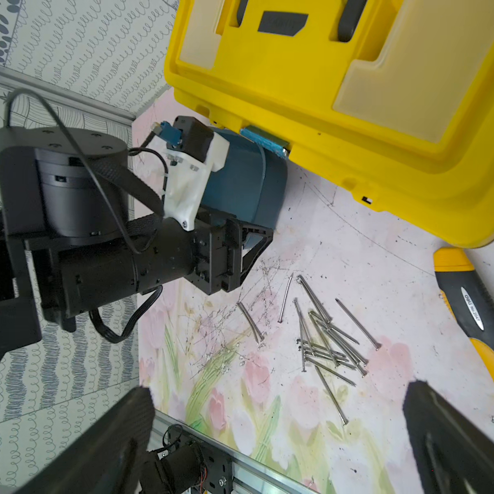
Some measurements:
Quick sanity check: is the yellow-and-grey utility knife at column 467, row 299 closer than 500 mm to the end effector tips? Format: JSON

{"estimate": true}

Determine the axial distance between the fingertips and the toolbox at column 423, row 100. (in millimeters) Roughly is fine. Format: JSON

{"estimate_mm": 95}

gripper axis vs the toolbox: inside 50 mm? Format: JSON

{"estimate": false}

